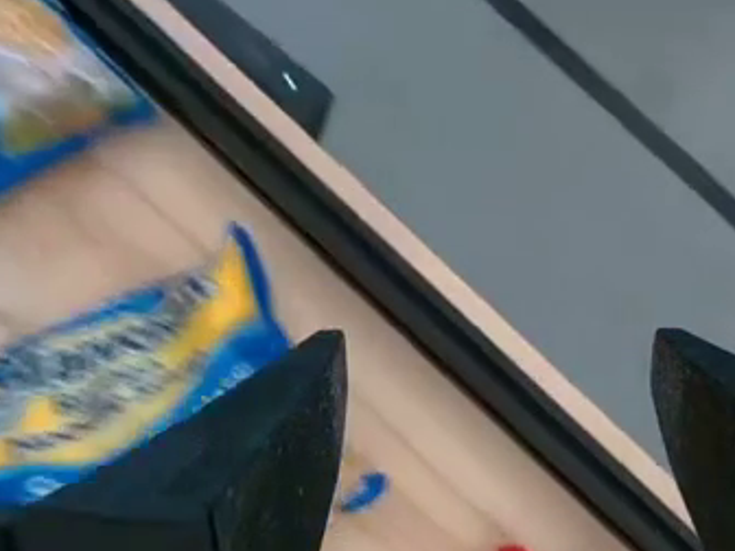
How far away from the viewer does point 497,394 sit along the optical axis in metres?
0.33

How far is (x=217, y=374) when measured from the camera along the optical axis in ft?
0.88

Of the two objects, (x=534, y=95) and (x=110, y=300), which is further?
(x=534, y=95)

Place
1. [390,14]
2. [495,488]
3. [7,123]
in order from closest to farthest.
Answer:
[7,123], [495,488], [390,14]

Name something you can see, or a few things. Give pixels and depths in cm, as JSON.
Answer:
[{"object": "blue packet", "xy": [75, 372], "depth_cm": 26.7}]

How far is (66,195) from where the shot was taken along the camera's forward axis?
1.032 ft

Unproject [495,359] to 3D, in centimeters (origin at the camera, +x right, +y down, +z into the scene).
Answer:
(6.1, 3.9, 33.2)

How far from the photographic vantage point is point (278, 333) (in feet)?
0.95

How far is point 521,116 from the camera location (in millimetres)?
1467

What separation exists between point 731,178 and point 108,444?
1.62 metres

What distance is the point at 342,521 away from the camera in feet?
0.99

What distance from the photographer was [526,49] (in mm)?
1534

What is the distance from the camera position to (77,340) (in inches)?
10.83

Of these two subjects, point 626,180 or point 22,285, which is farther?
point 626,180

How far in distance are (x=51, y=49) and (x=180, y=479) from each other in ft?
0.94

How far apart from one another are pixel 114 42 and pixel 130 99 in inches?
1.32

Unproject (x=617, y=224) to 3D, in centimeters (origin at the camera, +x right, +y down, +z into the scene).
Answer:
(52.6, -10.7, 144.2)

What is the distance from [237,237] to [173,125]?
0.08 m
